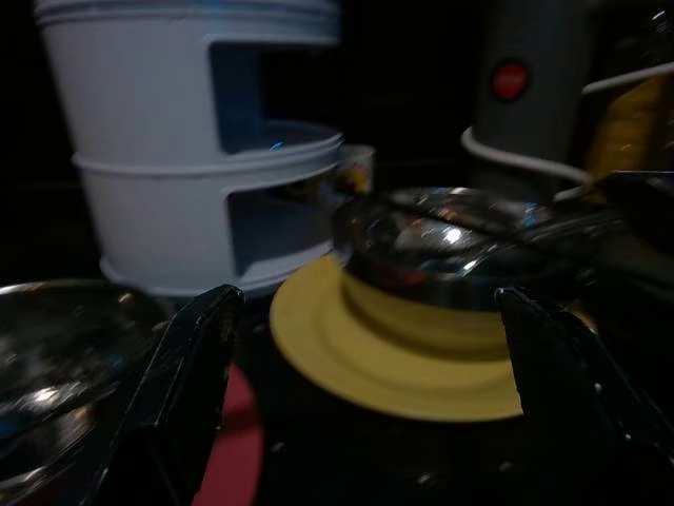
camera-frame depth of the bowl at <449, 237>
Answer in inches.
12.7
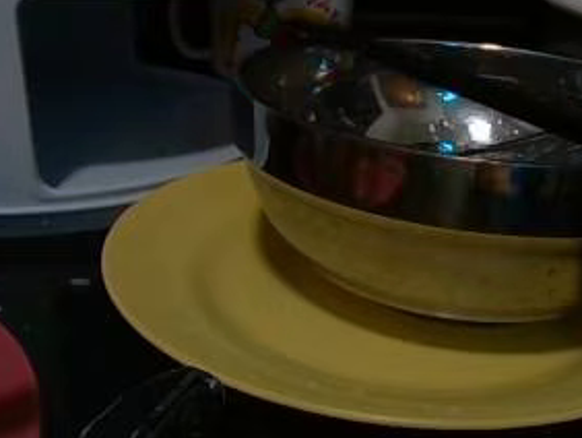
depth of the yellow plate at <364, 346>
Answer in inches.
10.6
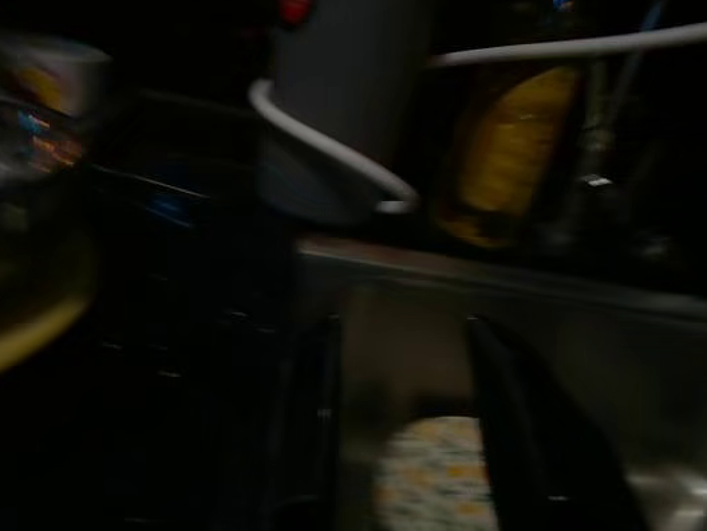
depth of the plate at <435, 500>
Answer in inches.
16.1
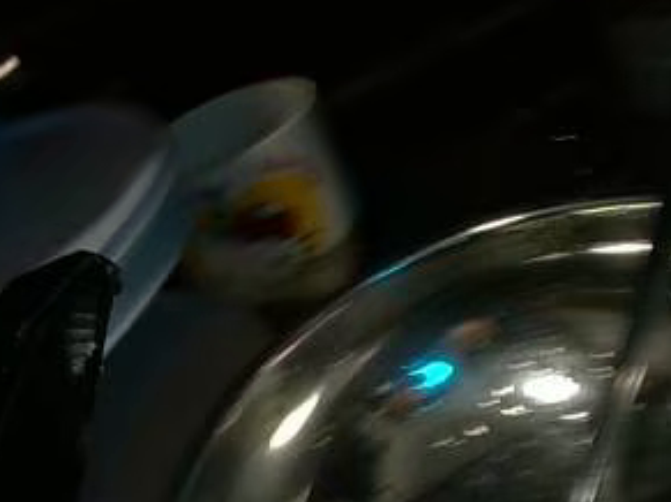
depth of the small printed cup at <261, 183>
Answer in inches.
14.3
